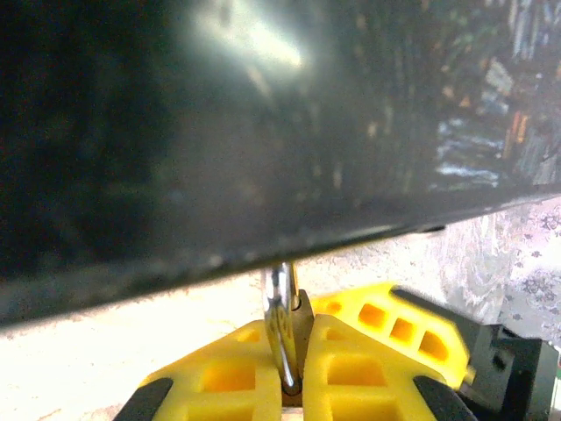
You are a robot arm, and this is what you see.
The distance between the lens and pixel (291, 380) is 6.7 cm.
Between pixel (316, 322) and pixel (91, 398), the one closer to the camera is pixel (316, 322).
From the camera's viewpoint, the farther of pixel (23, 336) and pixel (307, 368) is pixel (23, 336).
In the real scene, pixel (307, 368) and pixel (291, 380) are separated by 0.6 cm, point to point.
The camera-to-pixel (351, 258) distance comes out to 19.9 cm.
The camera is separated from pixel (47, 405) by 10.0 cm.
